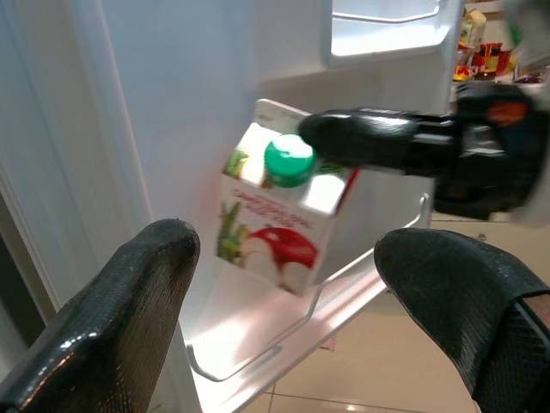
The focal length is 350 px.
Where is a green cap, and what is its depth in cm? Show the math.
Position in the image: (289, 157)
Edges: (290, 134), (290, 187)
Apparent span = 187 - 134 = 53 px
True span: about 3.0 cm
Depth = focal length * true span / apparent span = 350 * 3.0 / 53 = 19.8 cm
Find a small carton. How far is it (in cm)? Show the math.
Position in the image: (276, 228)
Edges: (222, 173), (336, 217)
Apparent span = sqrt((336 - 222)^2 + (217 - 173)^2) = 122 px
True span: about 7.2 cm
Depth = focal length * true span / apparent span = 350 * 7.2 / 122 = 20.7 cm
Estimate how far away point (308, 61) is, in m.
0.231
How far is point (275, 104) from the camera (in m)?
0.203
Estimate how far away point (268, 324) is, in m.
0.277
